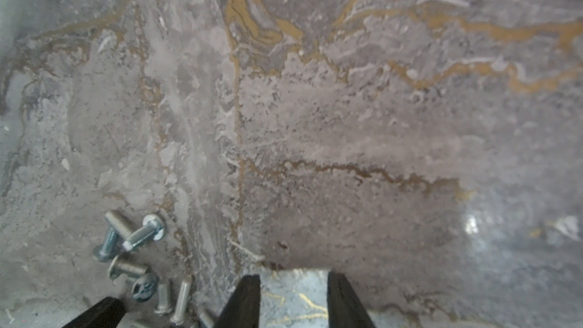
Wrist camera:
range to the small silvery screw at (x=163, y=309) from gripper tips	7.6 cm
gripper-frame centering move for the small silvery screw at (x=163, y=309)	6.4 cm left / 3.7 cm down
